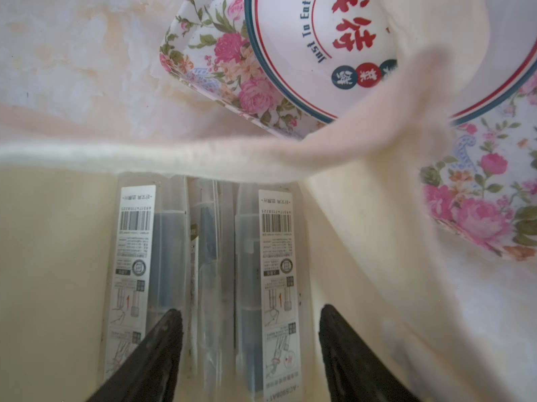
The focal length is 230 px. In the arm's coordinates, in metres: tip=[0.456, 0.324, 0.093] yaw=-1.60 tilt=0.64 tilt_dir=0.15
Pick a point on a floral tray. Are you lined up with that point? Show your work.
Floral tray: pixel (503, 189)
Spot straight below the gripper: (255, 310)
Error right in the picture ≈ 0.163 m
Error up in the picture ≈ 0.064 m
Picture right, in the arm's axes = (cos(yaw), sin(yaw)) = (cos(-1.60), sin(-1.60)) = (-0.029, -1.000)
Picture up, in the arm's axes = (-sin(yaw), cos(yaw)) = (1.000, -0.029)
Move = error right · picture right + error up · picture up = 0.163 · (-0.029, -1.000) + 0.064 · (1.000, -0.029) = (0.059, -0.165) m
Target = tip + move = (0.456, 0.324) + (0.059, -0.165) = (0.515, 0.159) m
Length of the move = √(0.059² + (-0.165)²) = 0.175 m
Lined up (within 0.02 m)? 0.175 ≥ 0.02, so no
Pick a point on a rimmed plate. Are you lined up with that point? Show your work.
Rimmed plate: pixel (322, 44)
Spot straight below the gripper: (255, 310)
Error right in the picture ≈ 0.046 m
Error up in the picture ≈ 0.168 m
Picture right, in the arm's axes = (cos(yaw), sin(yaw)) = (cos(-1.60), sin(-1.60)) = (-0.029, -1.000)
Picture up, in the arm's axes = (-sin(yaw), cos(yaw)) = (1.000, -0.029)
Move = error right · picture right + error up · picture up = 0.046 · (-0.029, -1.000) + 0.168 · (1.000, -0.029) = (0.167, -0.051) m
Target = tip + move = (0.456, 0.324) + (0.167, -0.051) = (0.623, 0.273) m
Length of the move = √(0.167² + (-0.051)²) = 0.175 m
Lined up (within 0.02 m)? 0.175 ≥ 0.02, so no
